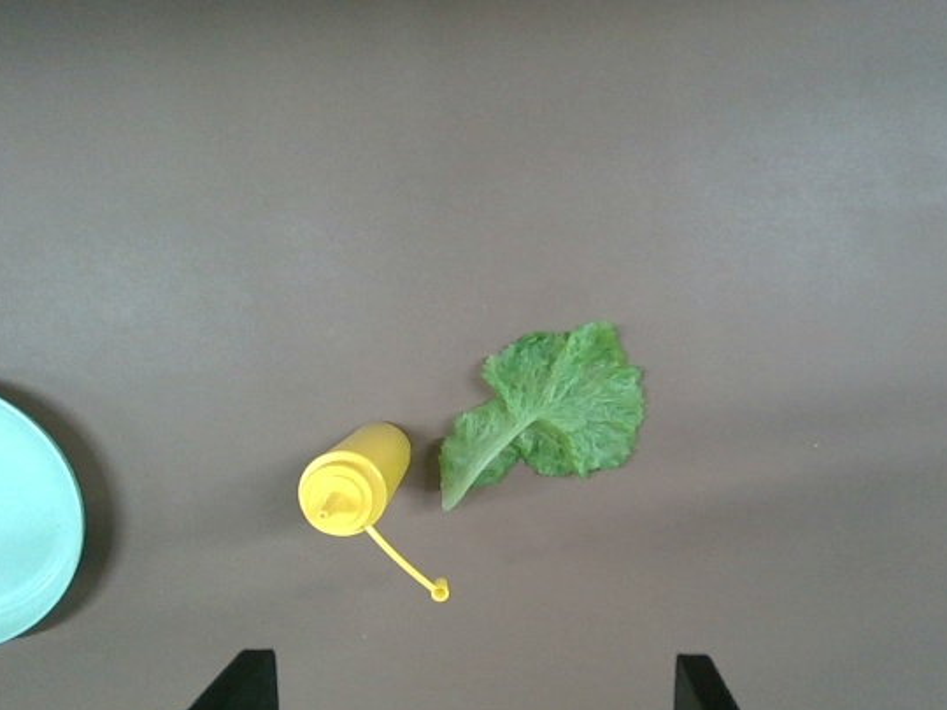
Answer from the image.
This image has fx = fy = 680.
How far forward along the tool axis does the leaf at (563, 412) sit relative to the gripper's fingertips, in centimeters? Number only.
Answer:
33.1
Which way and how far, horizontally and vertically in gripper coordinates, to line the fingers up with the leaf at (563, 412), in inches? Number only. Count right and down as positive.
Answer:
(1.6, -1.2)
